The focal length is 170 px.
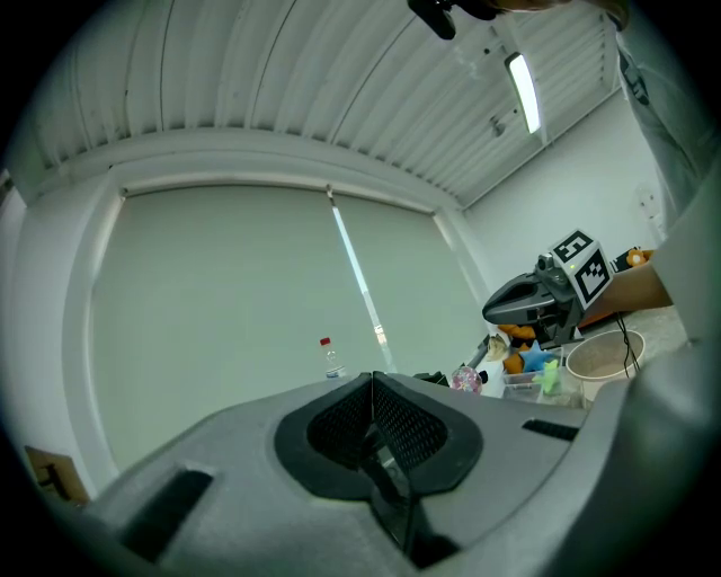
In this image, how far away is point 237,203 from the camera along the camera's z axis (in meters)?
0.959

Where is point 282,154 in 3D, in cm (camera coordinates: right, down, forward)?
(-65.0, -105.7, 106.3)

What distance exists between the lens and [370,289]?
126.3cm

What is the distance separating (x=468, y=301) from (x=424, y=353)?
1.166 m

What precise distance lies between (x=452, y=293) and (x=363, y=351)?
135.6cm

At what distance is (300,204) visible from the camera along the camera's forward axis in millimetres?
1243

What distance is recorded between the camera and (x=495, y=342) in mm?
1682

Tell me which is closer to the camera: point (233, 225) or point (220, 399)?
point (220, 399)

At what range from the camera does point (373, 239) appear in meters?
1.510

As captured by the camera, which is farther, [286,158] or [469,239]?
[469,239]

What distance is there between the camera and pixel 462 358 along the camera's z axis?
4.967ft

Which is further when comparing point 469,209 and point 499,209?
point 469,209

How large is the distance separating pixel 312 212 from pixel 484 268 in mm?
2479

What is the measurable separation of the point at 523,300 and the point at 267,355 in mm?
968

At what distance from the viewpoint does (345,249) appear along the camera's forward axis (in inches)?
50.86

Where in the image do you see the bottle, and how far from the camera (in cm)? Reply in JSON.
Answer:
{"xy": [330, 358], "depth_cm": 50.5}

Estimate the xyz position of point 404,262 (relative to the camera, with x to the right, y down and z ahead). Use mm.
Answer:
(390, -258, 1611)

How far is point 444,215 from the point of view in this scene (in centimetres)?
235.9
